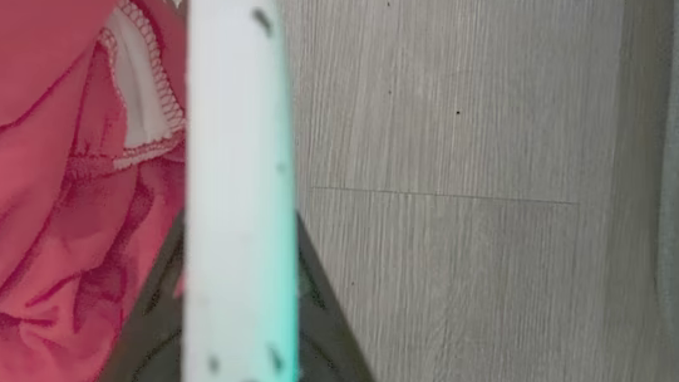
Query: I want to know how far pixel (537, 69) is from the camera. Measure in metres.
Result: 0.451
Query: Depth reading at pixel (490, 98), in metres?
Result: 0.453
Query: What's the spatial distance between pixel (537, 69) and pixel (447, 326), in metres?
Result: 0.189
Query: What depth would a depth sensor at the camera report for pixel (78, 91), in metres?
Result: 0.161
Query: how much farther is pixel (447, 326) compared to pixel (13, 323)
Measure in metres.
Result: 0.283
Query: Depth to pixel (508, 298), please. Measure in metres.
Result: 0.468
